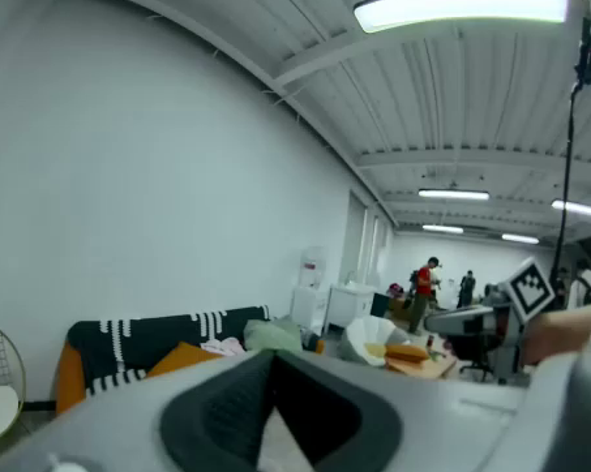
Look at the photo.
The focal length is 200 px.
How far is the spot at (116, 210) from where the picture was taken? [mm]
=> 859
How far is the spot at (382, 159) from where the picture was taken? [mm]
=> 2713
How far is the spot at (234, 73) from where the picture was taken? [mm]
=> 1418
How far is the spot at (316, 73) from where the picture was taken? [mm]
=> 1577
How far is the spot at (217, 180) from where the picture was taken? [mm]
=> 1397
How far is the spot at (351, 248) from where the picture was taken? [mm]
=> 3844
